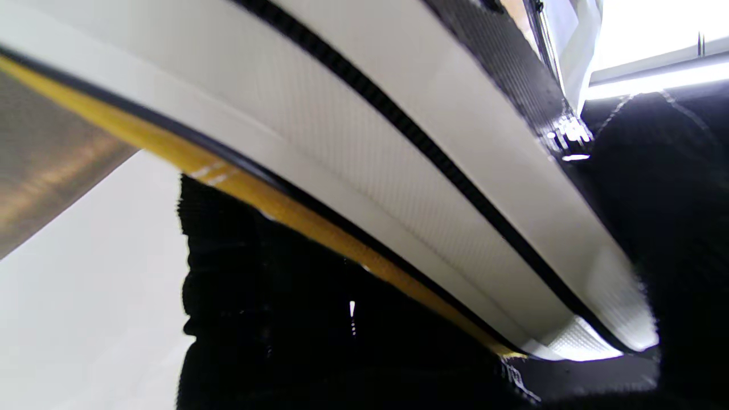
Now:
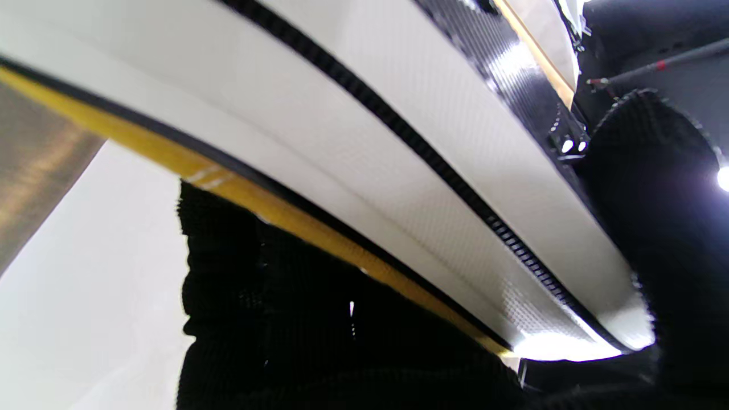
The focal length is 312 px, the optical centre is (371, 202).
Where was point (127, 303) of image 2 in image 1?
[94, 331]
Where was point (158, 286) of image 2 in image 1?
[130, 317]
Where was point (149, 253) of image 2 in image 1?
[131, 282]
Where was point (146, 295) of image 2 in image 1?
[115, 325]
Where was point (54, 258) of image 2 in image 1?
[32, 273]
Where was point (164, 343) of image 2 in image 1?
[120, 379]
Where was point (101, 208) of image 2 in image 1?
[96, 228]
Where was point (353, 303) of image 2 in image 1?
moved
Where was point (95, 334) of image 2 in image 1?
[51, 360]
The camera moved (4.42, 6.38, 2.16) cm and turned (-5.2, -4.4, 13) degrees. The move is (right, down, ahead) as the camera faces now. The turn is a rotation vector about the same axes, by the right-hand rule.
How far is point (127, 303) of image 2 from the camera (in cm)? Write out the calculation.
Same point in image 1: (94, 331)
Lens distortion: small
Corrected for the turn = (94, 331) rotated by (5.2, 4.4, -13) degrees = (172, 343)
Disparity in x = 172 - 127 = 45 px
Pixels from centre = 172 - 371 = -199 px
Depth = (focal length · move right - pixels from centre · move ahead) / disparity = (312 · 4.42 - (-199) · 2.16) / 45 = (1379.04 - (-429.84)) / 45 = 1808.88 / 45 = 40.2 cm
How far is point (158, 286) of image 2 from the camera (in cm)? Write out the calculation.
Same point in image 1: (130, 317)
Lens distortion: small
Corrected for the turn = (130, 317) rotated by (5.2, 4.4, -13) degrees = (199, 325)
Disparity in x = 199 - 158 = 41 px
Pixels from centre = 199 - 371 = -172 px
Depth = (focal length · move right - pixels from centre · move ahead) / disparity = (312 · 4.42 - (-172) · 2.16) / 41 = (1379.04 - (-371.52)) / 41 = 1750.56 / 41 = 42.7 cm
